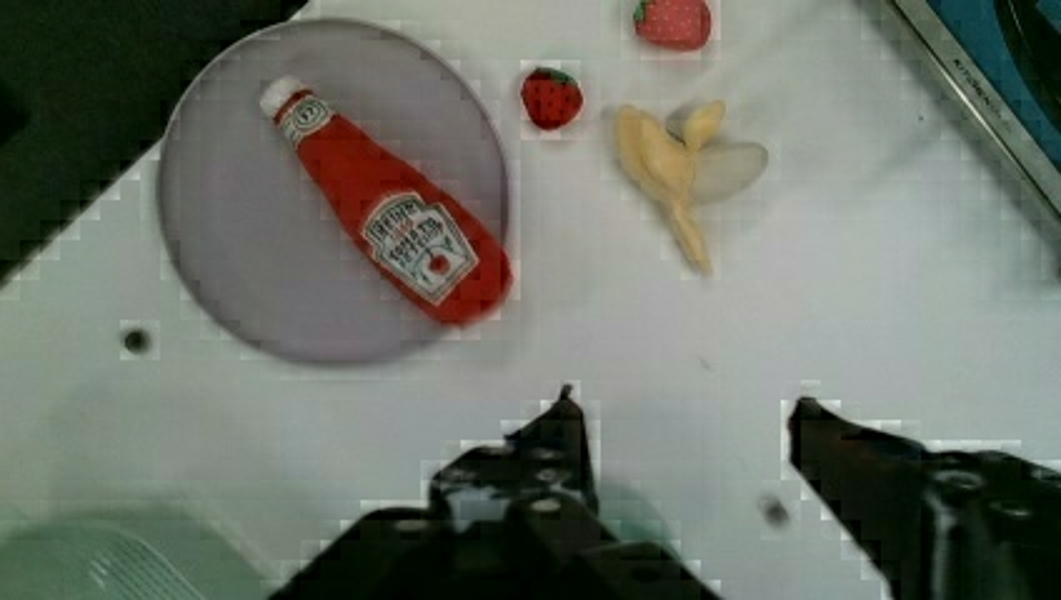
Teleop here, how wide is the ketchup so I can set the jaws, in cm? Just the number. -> 5.6
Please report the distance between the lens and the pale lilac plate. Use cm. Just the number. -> 52.3
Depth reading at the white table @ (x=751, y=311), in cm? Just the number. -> 55.8
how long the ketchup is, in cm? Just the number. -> 20.4
